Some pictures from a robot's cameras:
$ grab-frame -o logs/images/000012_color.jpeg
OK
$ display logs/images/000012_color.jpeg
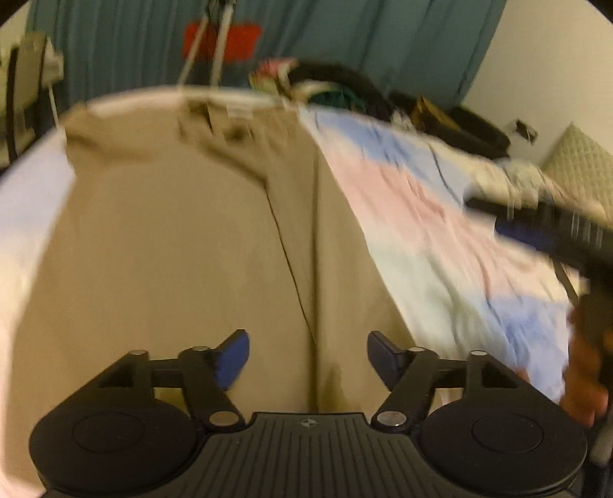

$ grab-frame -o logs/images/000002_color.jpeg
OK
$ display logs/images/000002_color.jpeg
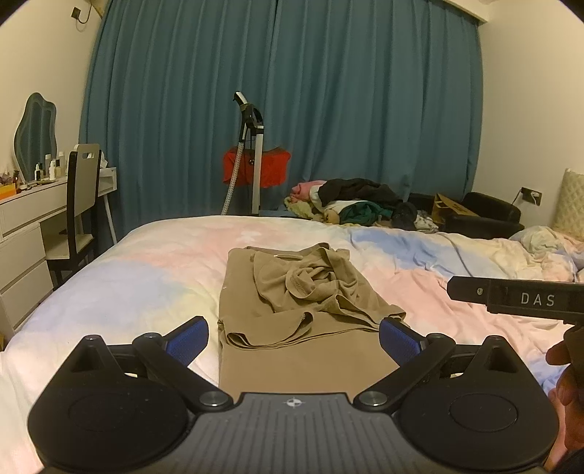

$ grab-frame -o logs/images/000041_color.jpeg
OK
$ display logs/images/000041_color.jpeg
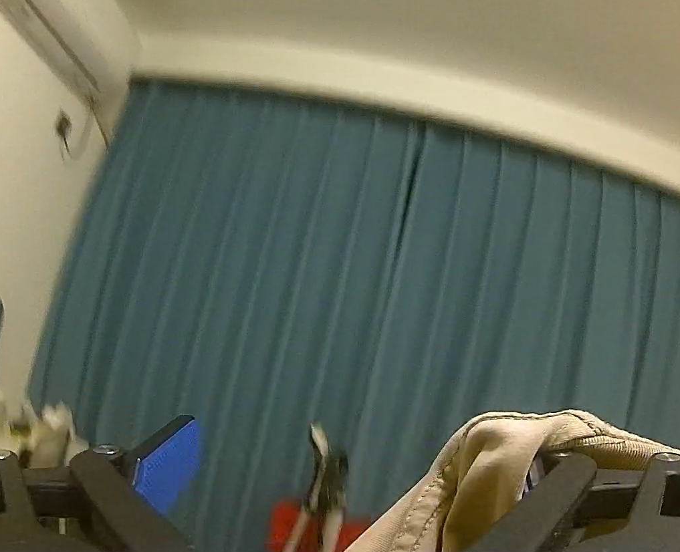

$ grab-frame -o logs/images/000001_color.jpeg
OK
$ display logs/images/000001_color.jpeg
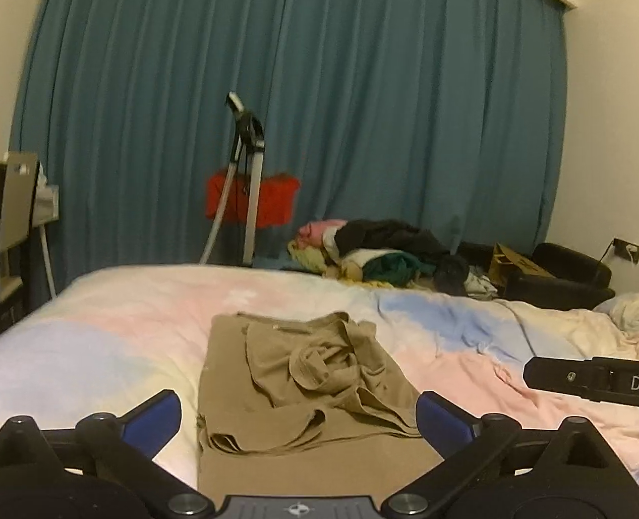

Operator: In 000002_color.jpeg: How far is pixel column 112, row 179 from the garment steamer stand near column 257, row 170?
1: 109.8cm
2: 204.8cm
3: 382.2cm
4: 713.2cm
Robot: 1: 109.8cm
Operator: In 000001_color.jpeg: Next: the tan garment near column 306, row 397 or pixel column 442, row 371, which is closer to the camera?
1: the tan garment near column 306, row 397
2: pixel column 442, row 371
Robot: 1: the tan garment near column 306, row 397
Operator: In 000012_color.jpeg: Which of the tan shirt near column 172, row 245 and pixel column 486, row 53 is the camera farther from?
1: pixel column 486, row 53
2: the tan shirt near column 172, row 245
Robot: 1: pixel column 486, row 53
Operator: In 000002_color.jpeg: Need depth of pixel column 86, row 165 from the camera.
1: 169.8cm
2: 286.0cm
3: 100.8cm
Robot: 3: 100.8cm
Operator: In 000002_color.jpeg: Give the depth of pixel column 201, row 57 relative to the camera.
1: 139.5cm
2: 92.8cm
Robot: 1: 139.5cm
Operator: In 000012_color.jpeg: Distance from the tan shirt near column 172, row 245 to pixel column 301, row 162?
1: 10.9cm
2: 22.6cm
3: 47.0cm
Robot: 2: 22.6cm
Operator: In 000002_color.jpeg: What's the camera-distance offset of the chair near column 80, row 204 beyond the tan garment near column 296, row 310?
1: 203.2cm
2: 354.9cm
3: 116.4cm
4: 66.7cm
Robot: 4: 66.7cm
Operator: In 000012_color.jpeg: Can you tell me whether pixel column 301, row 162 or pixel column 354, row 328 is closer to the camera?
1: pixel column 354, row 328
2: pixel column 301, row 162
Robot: 1: pixel column 354, row 328
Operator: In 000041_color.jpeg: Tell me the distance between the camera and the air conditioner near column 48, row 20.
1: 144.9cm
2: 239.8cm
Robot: 1: 144.9cm
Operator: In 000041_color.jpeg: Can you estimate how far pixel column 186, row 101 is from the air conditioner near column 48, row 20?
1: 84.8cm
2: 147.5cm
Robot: 1: 84.8cm
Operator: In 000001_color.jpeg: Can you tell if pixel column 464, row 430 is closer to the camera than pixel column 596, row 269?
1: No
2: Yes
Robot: 2: Yes
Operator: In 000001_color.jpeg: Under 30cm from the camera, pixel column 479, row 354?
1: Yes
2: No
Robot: 2: No
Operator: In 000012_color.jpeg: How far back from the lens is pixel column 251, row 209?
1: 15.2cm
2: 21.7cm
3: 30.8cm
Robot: 3: 30.8cm
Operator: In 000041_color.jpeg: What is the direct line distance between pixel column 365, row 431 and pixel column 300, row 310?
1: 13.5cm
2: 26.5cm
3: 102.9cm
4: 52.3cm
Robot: 4: 52.3cm
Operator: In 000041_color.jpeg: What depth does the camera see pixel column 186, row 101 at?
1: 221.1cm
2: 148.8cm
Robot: 1: 221.1cm
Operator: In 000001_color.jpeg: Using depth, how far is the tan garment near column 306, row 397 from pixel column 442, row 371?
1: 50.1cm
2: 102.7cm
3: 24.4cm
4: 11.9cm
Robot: 3: 24.4cm
